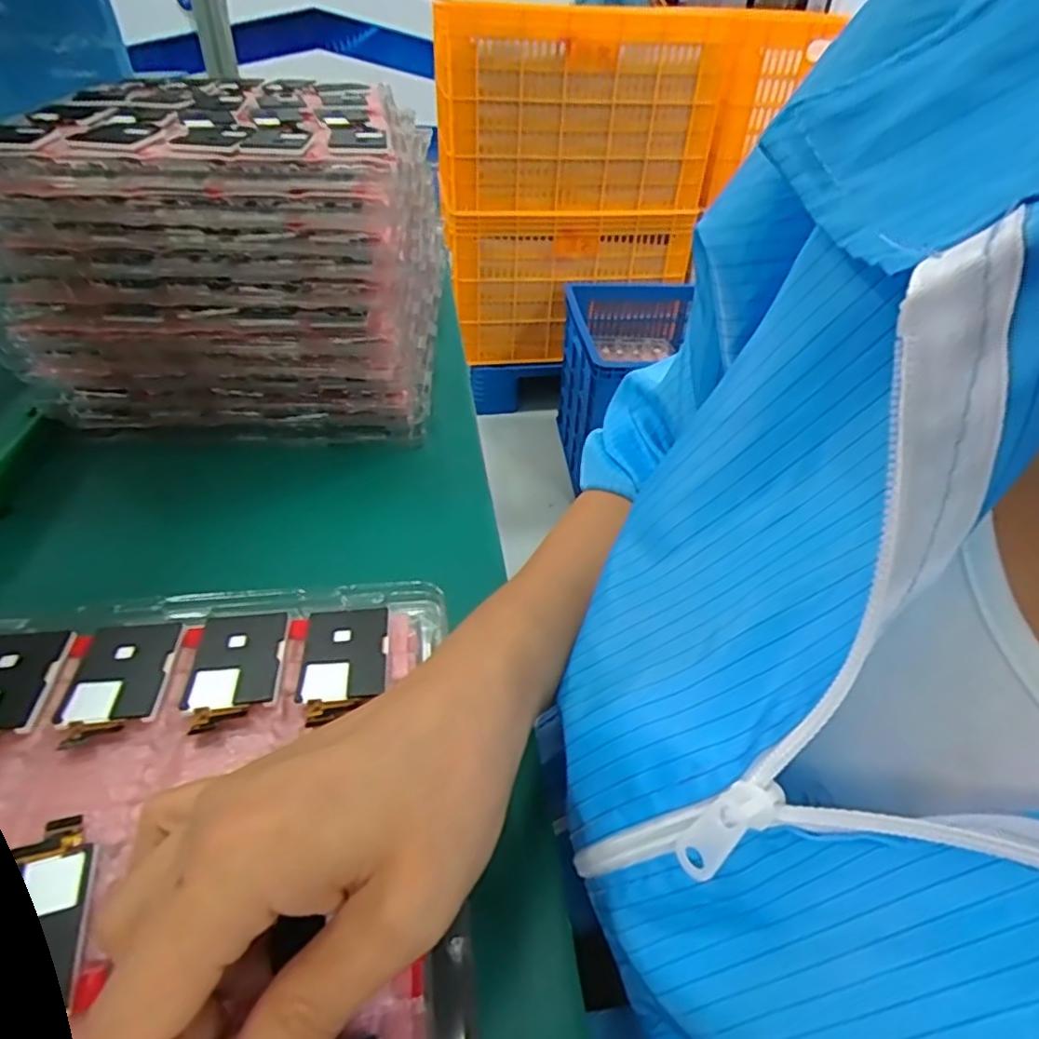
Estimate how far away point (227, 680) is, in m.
0.260
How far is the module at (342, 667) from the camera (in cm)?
26.8
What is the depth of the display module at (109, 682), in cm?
25.6
